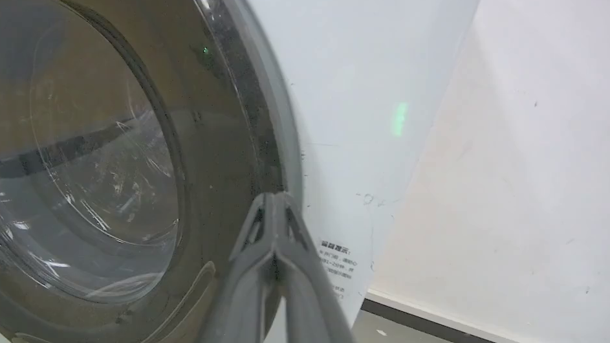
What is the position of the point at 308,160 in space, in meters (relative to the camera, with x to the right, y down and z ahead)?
(0.002, -0.007, 0.218)

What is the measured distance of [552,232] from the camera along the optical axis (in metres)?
0.709

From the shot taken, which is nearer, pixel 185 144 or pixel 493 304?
pixel 185 144

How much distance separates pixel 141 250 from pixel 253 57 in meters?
0.251

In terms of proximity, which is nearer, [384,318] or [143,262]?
[143,262]

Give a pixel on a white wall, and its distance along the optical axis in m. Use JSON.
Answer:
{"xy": [555, 182], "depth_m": 0.681}

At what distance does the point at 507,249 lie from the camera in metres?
0.738

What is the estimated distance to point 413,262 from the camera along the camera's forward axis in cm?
79.2

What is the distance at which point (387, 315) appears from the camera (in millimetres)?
844

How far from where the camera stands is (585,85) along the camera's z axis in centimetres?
62.3

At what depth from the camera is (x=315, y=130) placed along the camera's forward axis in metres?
0.211

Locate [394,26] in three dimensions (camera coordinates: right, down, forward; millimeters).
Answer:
(49, -80, 185)

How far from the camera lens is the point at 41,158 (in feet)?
1.081

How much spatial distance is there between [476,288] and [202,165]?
0.794m

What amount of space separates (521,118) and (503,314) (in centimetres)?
46.2

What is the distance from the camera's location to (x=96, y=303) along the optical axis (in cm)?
30.1

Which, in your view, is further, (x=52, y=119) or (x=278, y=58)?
(x=52, y=119)
